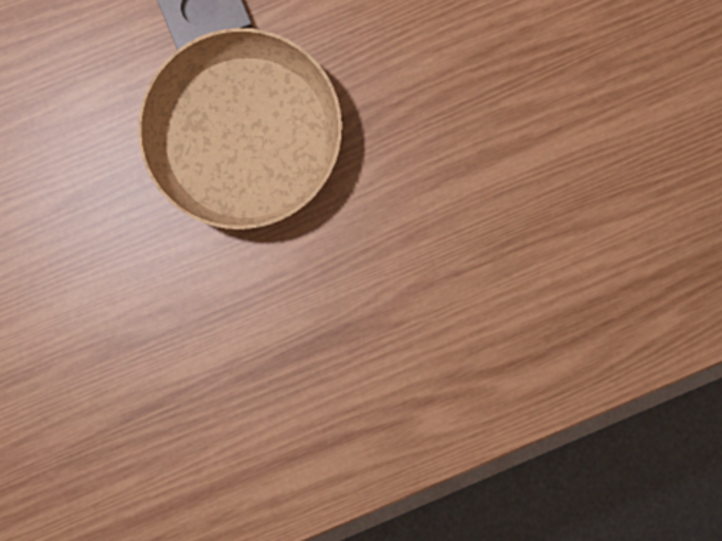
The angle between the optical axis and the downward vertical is 3°.
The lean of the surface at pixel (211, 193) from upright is 90°.
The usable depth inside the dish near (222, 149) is 2.7 cm.
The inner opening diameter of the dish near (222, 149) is 11.2 cm.
